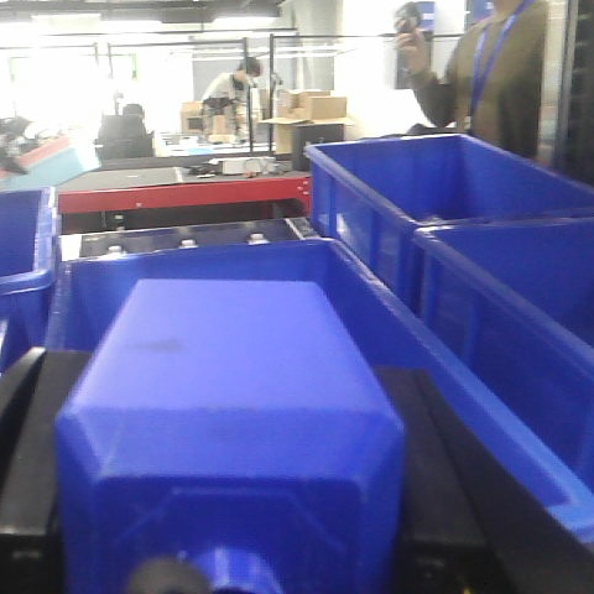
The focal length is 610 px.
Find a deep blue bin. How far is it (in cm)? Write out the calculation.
Location: (203, 454)
Edges: (57, 436), (402, 436)
Size in pixels = 402 - 57 = 345 px
True size ~ 4.2 cm
Distance = focal length * true size / size in pixels = 610 * 4.2 / 345 = 7.4 cm
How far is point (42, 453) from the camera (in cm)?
9.0
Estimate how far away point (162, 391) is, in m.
0.08
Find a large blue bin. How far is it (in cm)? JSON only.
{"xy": [550, 269], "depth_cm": 79.2}
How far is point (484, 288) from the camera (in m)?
0.60
